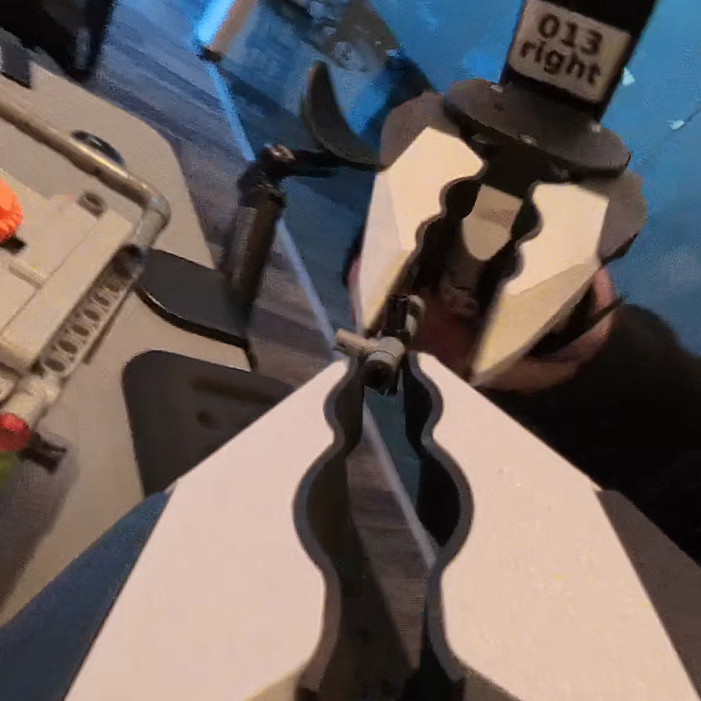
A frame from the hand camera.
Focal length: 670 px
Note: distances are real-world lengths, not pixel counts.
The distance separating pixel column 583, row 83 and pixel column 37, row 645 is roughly 0.266 m.
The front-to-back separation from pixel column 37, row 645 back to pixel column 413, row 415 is 0.056 m.
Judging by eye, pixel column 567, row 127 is 0.263 m from the camera.
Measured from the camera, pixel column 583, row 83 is 0.266 m away.
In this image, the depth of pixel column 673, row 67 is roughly 2.913 m.
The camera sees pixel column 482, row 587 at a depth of 0.076 m.
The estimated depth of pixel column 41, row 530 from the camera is 0.235 m.
